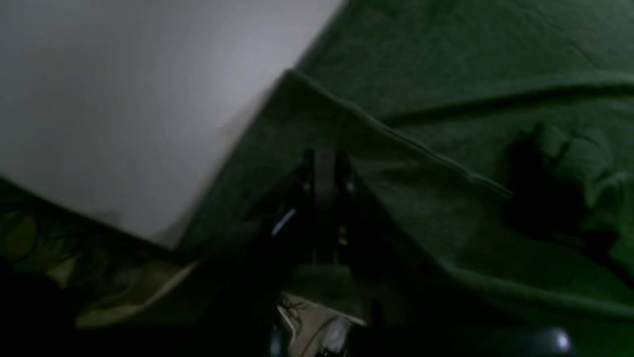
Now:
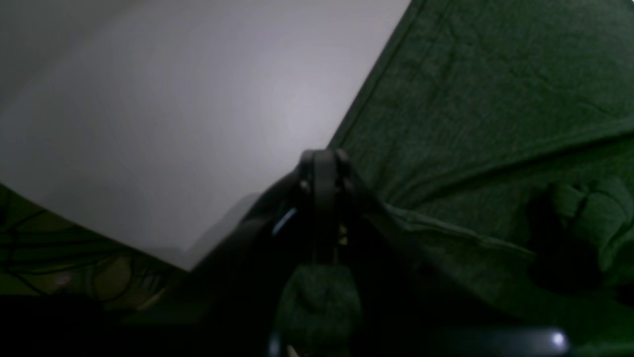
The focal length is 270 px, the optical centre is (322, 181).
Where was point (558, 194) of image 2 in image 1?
[542, 133]
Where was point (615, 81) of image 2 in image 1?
[601, 31]
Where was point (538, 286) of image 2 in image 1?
[511, 225]
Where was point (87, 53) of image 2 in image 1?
out of view
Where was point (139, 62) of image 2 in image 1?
out of view
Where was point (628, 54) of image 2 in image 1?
[614, 6]
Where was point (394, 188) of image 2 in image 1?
[382, 107]
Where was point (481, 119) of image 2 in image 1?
[478, 44]
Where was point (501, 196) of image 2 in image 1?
[488, 130]
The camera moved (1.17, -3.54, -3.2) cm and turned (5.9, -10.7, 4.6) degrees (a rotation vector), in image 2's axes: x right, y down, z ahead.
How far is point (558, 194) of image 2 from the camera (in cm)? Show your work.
Same point in image 1: (542, 133)
Lens distortion: small
Corrected for the turn = (542, 133) rotated by (-5.9, 10.7, -4.6) degrees = (632, 132)
Disparity in x = 632 − 558 = 74 px
Pixels from centre = 632 − 322 = 310 px
Depth = (focal length × move right − pixels from centre × move ahead) ÷ disparity = (270 × 1.17 − 310 × (-3.2)) ÷ 74 = (315.9 − (-992)) ÷ 74 = 1307.9 ÷ 74 = 17.7 cm
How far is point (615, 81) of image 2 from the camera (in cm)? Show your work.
Same point in image 1: (601, 31)
Lens distortion: too large to triangulate
Estimated depth ≈ 19.6 cm
